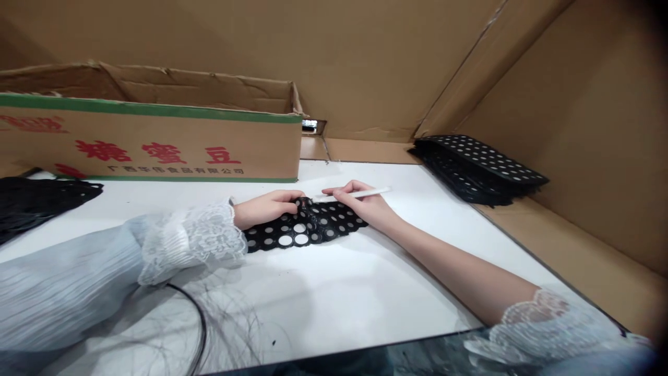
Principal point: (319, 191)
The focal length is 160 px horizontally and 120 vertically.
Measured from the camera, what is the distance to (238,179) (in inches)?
12.09

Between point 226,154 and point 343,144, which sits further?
point 343,144

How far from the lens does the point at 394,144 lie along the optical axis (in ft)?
1.84

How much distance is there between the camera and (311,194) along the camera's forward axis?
1.052ft

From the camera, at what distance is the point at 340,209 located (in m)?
0.29

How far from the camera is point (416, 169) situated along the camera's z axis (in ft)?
1.44

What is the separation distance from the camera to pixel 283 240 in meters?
0.23

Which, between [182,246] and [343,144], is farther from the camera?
[343,144]

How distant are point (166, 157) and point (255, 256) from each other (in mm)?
245

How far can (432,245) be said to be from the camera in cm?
20.2

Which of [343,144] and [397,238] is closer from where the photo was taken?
[397,238]

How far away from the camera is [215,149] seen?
0.818 feet

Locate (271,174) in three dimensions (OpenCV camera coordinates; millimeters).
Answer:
(-92, -42, 314)

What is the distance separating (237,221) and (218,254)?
4.6 centimetres

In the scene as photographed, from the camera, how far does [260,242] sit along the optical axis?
22.5 cm

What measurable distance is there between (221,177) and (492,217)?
52.3 centimetres

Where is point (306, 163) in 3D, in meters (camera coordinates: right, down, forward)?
(-0.032, -0.096, 0.419)

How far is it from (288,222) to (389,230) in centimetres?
14.6

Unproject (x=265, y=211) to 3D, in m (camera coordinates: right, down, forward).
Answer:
(-0.066, 0.032, 0.200)

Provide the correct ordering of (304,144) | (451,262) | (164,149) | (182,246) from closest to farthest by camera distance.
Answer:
1. (182,246)
2. (451,262)
3. (164,149)
4. (304,144)

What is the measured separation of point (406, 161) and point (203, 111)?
0.48 m

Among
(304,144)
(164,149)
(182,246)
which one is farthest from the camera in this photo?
(304,144)

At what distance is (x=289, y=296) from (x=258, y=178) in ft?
0.80
